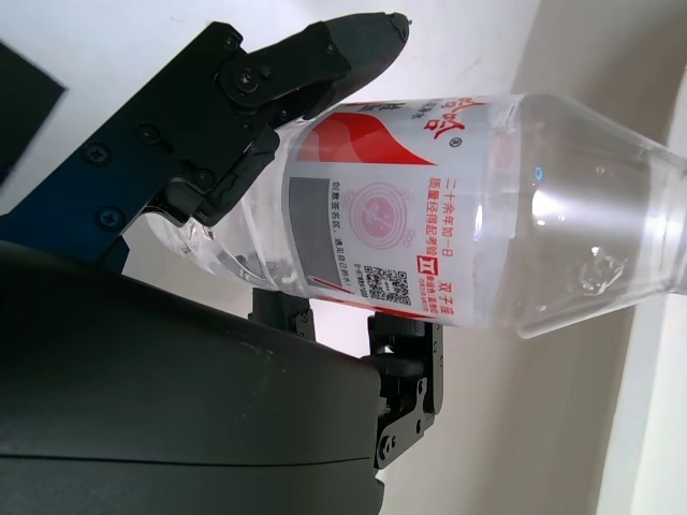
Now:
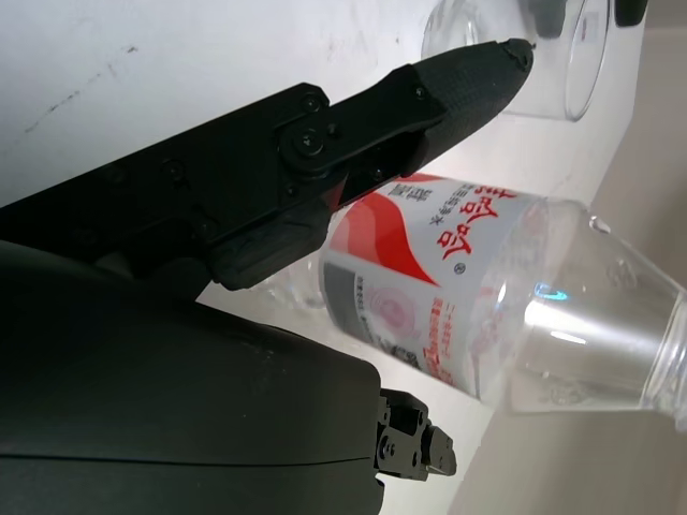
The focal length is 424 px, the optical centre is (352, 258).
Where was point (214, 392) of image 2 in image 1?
on the gripper
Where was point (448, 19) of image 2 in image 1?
out of view
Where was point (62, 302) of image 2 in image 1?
on the gripper
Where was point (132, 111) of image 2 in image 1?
out of view
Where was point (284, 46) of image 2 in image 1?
out of view
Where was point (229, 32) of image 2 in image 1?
out of view
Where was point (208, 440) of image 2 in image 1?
on the gripper
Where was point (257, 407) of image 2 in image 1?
on the gripper
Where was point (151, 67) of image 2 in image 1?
out of view
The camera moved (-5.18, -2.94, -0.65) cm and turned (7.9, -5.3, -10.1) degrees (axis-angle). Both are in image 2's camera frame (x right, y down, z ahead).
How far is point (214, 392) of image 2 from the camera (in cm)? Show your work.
Same point in image 1: it moves with the camera, so can't triangulate
Estimated depth ~ 6.2 cm
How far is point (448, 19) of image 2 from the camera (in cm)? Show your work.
Same point in image 1: out of view, so can't triangulate
Estimated depth ~ 23.5 cm
